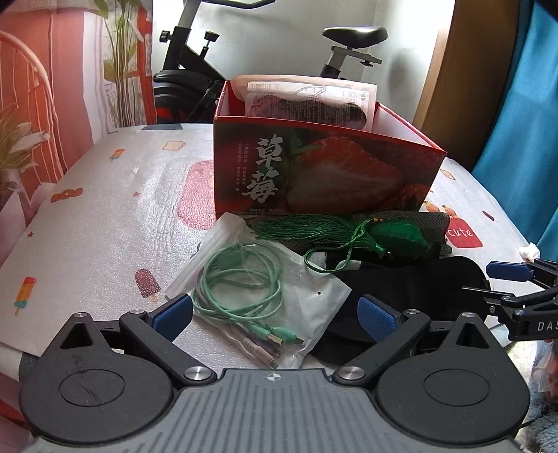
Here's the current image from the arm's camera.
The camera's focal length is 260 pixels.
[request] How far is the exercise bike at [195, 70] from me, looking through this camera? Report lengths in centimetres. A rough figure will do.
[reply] 78 cm
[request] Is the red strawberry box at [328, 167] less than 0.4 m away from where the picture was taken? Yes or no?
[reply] yes
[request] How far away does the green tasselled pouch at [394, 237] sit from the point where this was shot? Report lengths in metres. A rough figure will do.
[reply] 0.25 m
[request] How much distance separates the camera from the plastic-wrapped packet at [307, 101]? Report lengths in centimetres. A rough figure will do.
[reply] 40 cm
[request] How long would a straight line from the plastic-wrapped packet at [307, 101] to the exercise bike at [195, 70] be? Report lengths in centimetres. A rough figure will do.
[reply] 64 cm
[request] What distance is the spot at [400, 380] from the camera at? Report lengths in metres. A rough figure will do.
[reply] 0.05 m
